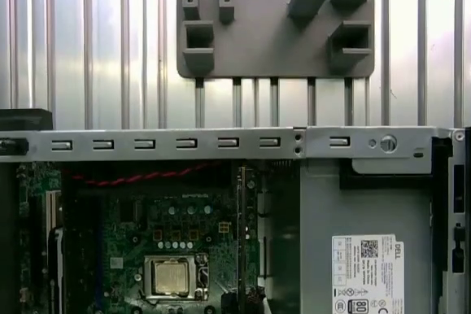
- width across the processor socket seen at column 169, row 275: 52 mm
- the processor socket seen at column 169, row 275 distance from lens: 325 mm
